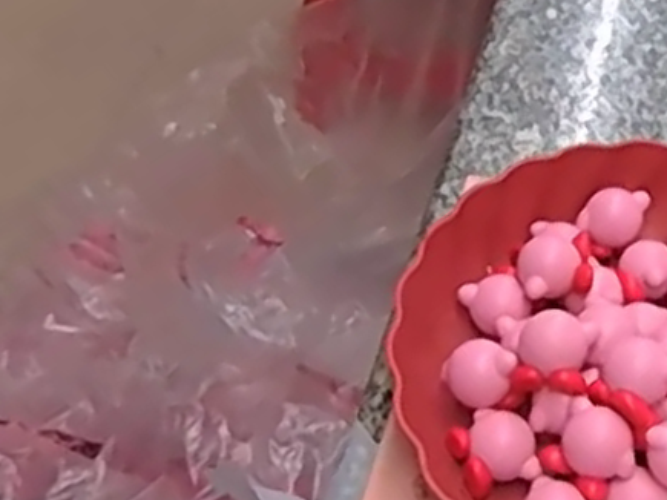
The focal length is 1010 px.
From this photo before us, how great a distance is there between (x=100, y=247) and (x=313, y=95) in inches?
12.33

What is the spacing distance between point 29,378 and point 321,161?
0.378 m

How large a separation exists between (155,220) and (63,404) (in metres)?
0.247

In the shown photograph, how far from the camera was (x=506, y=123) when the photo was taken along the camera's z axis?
1.886ft

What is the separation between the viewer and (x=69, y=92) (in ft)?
5.876

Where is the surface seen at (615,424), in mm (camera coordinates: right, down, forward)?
(115, 71, 399)

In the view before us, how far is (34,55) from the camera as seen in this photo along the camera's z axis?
5.865ft

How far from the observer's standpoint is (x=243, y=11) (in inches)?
71.10

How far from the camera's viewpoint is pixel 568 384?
16.33 inches

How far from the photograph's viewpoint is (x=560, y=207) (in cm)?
49.7

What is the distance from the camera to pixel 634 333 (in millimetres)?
419

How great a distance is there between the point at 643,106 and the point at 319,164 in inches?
24.29

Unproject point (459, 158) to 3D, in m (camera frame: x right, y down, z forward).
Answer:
(0.070, -0.050, 0.560)

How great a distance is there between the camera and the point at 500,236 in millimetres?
489

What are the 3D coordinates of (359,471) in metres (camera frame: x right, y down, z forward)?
(0.012, 0.097, 0.443)

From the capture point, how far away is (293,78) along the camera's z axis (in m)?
1.134

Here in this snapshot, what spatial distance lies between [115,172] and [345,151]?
0.250 metres

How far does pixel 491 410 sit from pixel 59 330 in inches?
30.23
